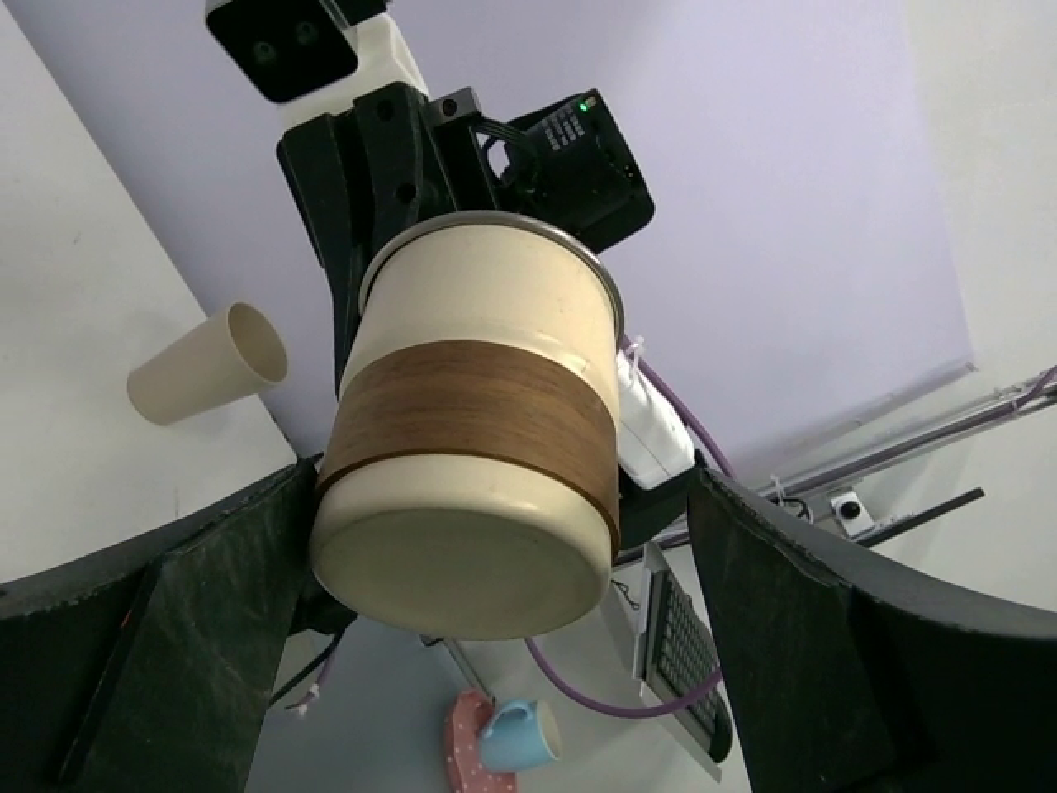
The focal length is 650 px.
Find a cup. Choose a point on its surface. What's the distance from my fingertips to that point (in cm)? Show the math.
Where the fingertips would meet: pixel (500, 477), depth ≈ 14.9 cm
Cup: pixel (225, 359), depth ≈ 57.4 cm
Ahead = object depth - fingertip depth = 57.4 - 14.9 = 42.5 cm
Right of the fingertips ≈ -26.2 cm
Down from the fingertips ≈ -5.5 cm
Total distance = sqrt(ahead^2 + right^2 + down^2) = sqrt(42.5^2 + (-26.2)^2 + (-5.5)^2) = 50.2 cm
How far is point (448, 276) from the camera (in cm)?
15.0
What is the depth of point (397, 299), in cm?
15.2
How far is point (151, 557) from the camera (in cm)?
9.1
